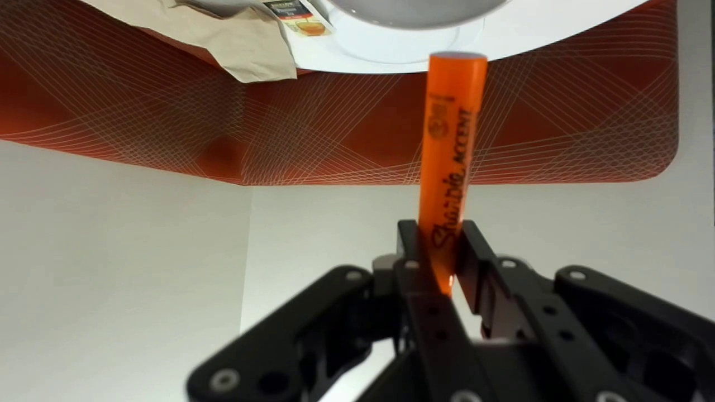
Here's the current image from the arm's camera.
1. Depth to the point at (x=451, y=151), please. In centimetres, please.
13.9 cm
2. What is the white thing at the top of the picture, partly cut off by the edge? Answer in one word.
Plate
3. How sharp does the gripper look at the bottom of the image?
Slightly blurry
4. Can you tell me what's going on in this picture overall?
A black gripper is holding a bright orange Sharpie Accent upright in its jaws. Behind it is a white surface with a red mat patterned with thin pale curving lines. At the top, part of a white plate, a crumpled tan item and a small packet can be seen.
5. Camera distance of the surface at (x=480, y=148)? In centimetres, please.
105.9 cm
